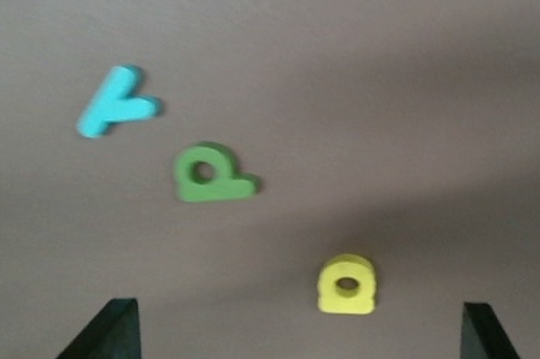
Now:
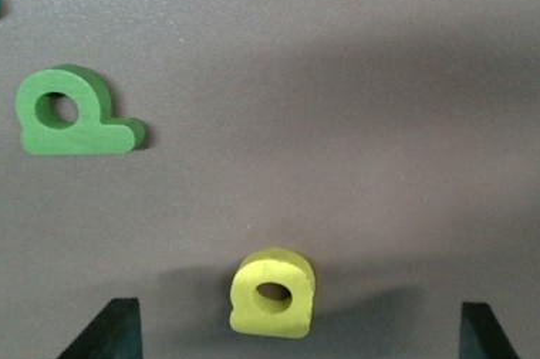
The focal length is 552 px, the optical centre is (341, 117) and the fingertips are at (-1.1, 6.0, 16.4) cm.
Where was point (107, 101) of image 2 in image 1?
[232, 164]
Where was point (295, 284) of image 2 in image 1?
[362, 277]
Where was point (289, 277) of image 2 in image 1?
[357, 273]
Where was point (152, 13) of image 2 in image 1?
[257, 101]
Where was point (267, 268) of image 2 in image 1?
[342, 268]
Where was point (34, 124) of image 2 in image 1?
[186, 182]
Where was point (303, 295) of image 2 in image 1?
[367, 284]
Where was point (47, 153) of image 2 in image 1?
[196, 201]
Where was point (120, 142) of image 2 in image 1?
[243, 190]
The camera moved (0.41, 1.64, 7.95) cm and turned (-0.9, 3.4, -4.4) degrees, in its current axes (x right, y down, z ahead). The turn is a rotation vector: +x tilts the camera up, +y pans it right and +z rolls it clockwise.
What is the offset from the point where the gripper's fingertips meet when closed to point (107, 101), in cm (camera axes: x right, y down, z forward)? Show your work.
In image 1: (232, 164)
Lens distortion: small
Without the rotation = (232, 164) rotated by (0.9, -3.4, 4.4) degrees = (195, 146)
Parallax in x = 195 − 107 = 88 px
Pixels from centre = 195 − 341 = -146 px
Depth = (focal length × move right − pixels from centre × move ahead) / parallax = (552 × 0.41 − (-146) × 7.95) / 88 = (226.32 − (-1160.7)) / 88 = 1387.02 / 88 = 15.8 cm
Right of the camera = (x − centre x) × depth / focal length = (107 − 341) × 15.8 / 552 = -6.7 cm
Down from the camera = (y − centre y) × depth / focal length = (101 − 117) × 15.8 / 552 = -0.5 cm
Offset = (right, down, depth) − fingertips = (-6.7, -0.5, 15.8) − (-1.1, 6.0, 16.4) = (-5.6, -6.5, -0.6) cm
Is that point where the fingertips would close? no
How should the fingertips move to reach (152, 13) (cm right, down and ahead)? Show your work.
In image 1: (257, 101)
Lens distortion: small
Without the rotation = (257, 101) rotated by (0.9, -3.4, 4.4) degrees = (225, 84)
Parallax in x = 225 − 152 = 73 px
Pixels from centre = 225 − 341 = -116 px
Depth = (focal length × move right − pixels from centre × move ahead) / parallax = (552 × 0.41 − (-116) × 7.95) / 73 = (226.32 − (-922.2)) / 73 = 1148.52 / 73 = 15.7 cm
Right of the camera = (x − centre x) × depth / focal length = (152 − 341) × 15.7 / 552 = -5.4 cm
Down from the camera = (y − centre y) × depth / focal length = (13 − 117) × 15.7 / 552 = -3.0 cm
Offset = (right, down, depth) − fingertips = (-5.4, -3.0, 15.7) − (-1.1, 6.0, 16.4) = (-4.3, -9.0, -0.7) cm
Is that point where the fingertips would close? no
